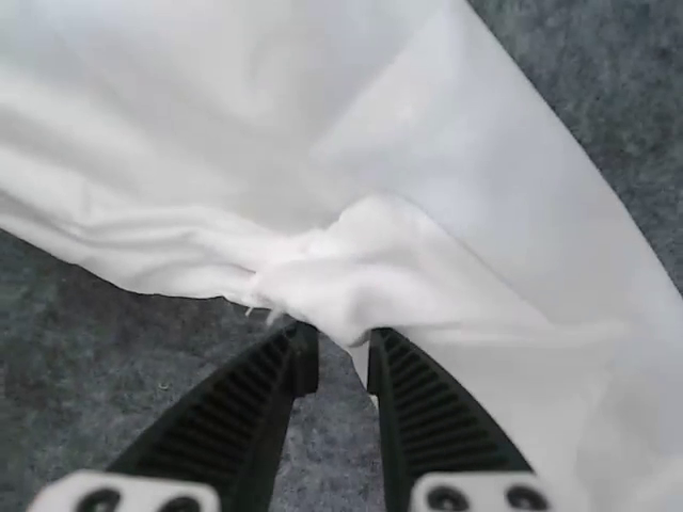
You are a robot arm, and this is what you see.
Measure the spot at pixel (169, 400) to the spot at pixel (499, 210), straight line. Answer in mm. My estimate is 129 mm.
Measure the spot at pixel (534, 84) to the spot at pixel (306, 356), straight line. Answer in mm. My estimate is 107 mm.
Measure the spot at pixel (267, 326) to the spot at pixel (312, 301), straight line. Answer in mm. My estimate is 39 mm.
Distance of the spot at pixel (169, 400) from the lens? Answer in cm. Around 17.0 cm.
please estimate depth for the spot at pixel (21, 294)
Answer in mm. That's 156 mm.
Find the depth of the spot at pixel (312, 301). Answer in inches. Around 5.2 in.
